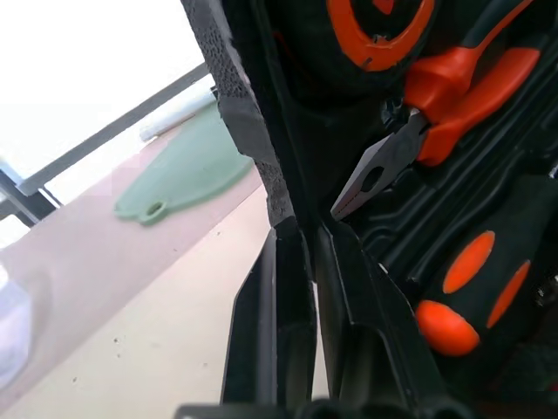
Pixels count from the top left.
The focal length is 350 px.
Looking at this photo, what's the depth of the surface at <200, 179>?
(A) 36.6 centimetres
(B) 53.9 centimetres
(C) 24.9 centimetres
(A) 36.6 centimetres
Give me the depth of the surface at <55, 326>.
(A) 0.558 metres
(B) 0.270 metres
(B) 0.270 metres
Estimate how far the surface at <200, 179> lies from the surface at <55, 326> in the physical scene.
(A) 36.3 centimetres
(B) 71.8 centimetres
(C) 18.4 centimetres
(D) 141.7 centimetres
(C) 18.4 centimetres
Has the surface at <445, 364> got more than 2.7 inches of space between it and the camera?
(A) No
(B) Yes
(B) Yes
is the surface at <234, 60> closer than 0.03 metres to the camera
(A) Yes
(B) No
(B) No
